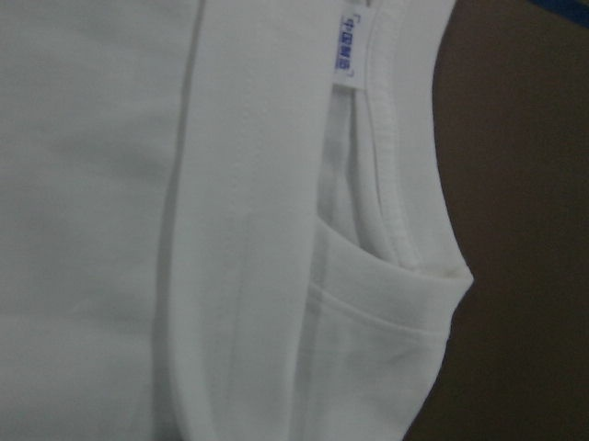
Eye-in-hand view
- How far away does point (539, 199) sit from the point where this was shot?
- 0.181m.
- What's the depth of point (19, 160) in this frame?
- 0.116m.
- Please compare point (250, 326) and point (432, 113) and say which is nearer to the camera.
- Point (250, 326).
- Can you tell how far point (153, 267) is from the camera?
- 0.128m.
